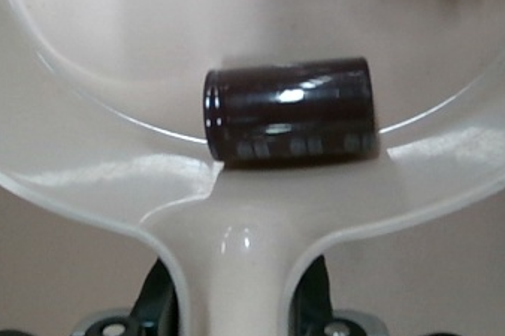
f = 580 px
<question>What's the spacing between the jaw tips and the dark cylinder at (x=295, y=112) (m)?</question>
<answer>0.060 metres away.</answer>
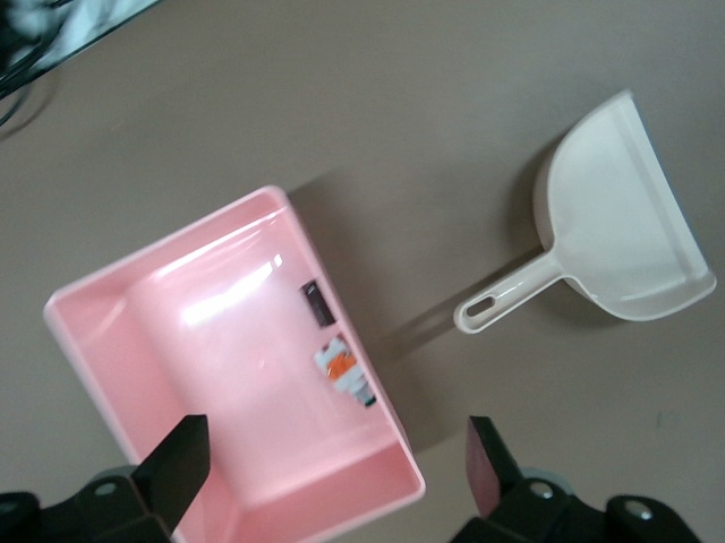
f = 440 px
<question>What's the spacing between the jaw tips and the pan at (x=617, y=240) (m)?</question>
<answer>0.442 metres away.</answer>
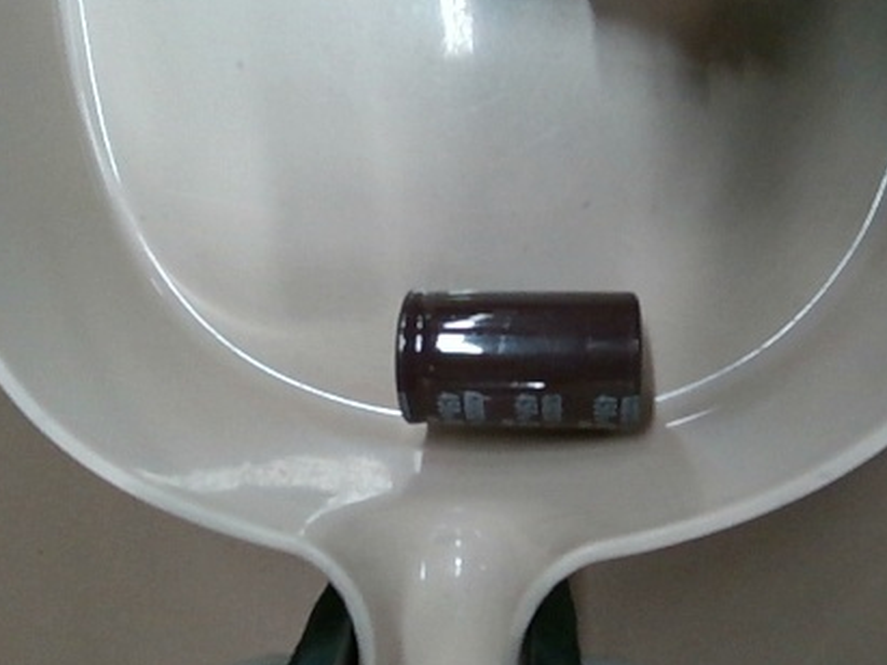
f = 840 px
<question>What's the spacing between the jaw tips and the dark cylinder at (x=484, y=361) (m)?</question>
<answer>0.060 metres away.</answer>
